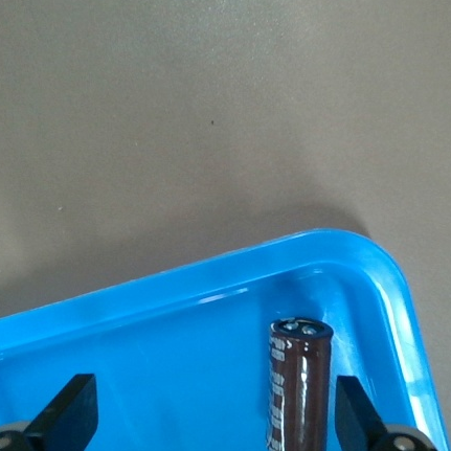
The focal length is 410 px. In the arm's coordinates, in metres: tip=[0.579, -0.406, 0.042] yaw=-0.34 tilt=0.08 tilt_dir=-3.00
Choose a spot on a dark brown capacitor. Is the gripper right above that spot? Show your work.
Dark brown capacitor: at (299, 341)
Where the gripper would land: (227, 354)
Offset right in the picture ≈ 0.034 m
Offset up in the picture ≈ 0.017 m
Picture right, in the arm's axes = (cos(yaw), sin(yaw)) = (cos(-0.34), sin(-0.34)) = (0.943, -0.333)
Picture up, in the arm's axes = (-sin(yaw), cos(yaw)) = (0.333, 0.943)
Move = offset right * picture right + offset up * picture up = 0.034 * (0.943, -0.333) + 0.017 * (0.333, 0.943) = (0.038, 0.005) m
New position = tip + move = (0.579, -0.406) + (0.038, 0.005) = (0.617, -0.401) m
Length of the move = sqrt(0.038^2 + 0.005^2) = 0.038 m
Lined up (within 0.02 m)? 0.038 >= 0.02, so no
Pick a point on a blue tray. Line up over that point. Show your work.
Blue tray: at (172, 341)
Where the gripper would land: (227, 354)
Offset right in the picture ≈ -0.030 m
Offset up in the picture ≈ 0.006 m
Picture right, in the arm's axes = (cos(yaw), sin(yaw)) = (cos(-0.34), sin(-0.34)) = (0.943, -0.333)
Picture up, in the arm's axes = (-sin(yaw), cos(yaw)) = (0.333, 0.943)
Move = offset right * picture right + offset up * picture up = -0.030 * (0.943, -0.333) + 0.006 * (0.333, 0.943) = (-0.026, 0.016) m
New position = tip + move = (0.579, -0.406) + (-0.026, 0.016) = (0.553, -0.390) m
Length of the move = sqrt((-0.026)^2 + 0.016^2) = 0.031 m
Already lined up (within 0.02 m)? 0.031 >= 0.02, so no
